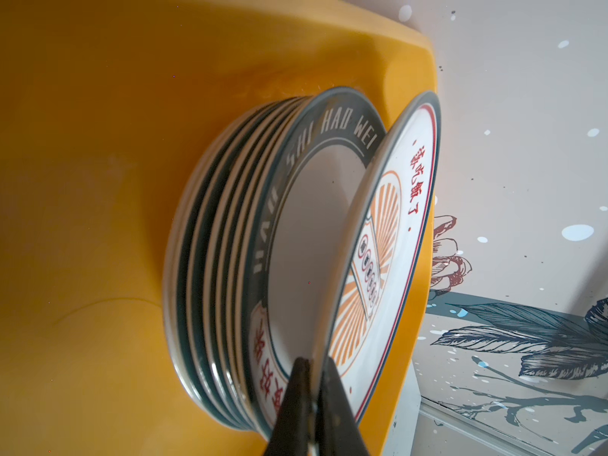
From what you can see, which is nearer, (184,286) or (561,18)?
(184,286)

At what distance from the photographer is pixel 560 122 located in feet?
0.640

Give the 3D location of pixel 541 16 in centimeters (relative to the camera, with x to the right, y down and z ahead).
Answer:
(15.7, -13.1, 16.0)

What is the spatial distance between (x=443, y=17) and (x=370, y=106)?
0.396ft

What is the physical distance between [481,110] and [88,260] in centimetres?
27.9

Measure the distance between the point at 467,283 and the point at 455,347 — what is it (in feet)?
0.777

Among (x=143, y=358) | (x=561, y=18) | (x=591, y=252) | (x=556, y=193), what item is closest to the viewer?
(x=143, y=358)

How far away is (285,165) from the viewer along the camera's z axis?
91mm

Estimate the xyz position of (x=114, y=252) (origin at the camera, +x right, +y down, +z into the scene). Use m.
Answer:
(-0.072, 0.009, 0.100)

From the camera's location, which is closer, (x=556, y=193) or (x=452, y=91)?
(x=452, y=91)

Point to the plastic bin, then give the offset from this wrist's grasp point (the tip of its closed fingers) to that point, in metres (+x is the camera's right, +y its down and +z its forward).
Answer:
(67, 165), offset (-0.078, -0.067, -0.011)

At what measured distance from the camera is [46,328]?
8.9 cm

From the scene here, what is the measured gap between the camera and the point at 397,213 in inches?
6.10

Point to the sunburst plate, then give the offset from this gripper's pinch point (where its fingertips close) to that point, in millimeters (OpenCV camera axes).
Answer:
(395, 237), offset (57, -43, 70)

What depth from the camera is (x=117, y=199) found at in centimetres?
9.8

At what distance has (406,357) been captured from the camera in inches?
9.38

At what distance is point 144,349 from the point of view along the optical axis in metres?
0.114

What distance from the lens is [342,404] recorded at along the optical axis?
7.2cm

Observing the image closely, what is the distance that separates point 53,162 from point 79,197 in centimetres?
1.2
